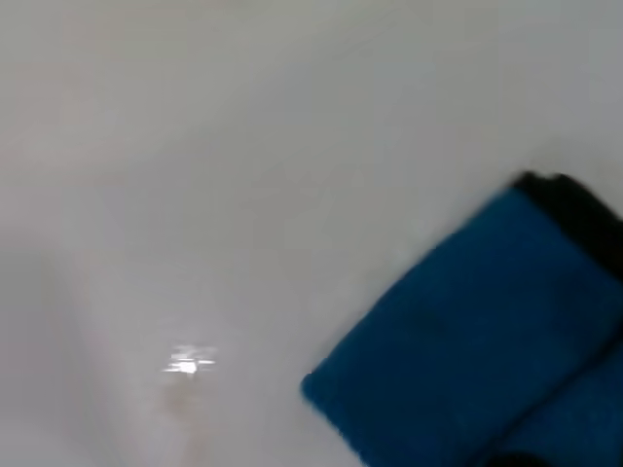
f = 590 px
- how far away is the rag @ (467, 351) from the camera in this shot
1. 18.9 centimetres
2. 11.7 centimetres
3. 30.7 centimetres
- 1. 18.9 centimetres
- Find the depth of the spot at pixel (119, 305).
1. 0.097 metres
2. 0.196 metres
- 2. 0.196 metres
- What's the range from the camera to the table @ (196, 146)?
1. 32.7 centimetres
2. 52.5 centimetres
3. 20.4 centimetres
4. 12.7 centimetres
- 3. 20.4 centimetres
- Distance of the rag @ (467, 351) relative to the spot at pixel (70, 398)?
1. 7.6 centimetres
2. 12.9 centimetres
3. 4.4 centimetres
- 2. 12.9 centimetres
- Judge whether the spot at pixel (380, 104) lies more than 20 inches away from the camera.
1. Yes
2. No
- 2. No
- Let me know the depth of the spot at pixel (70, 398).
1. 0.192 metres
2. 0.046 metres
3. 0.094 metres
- 1. 0.192 metres
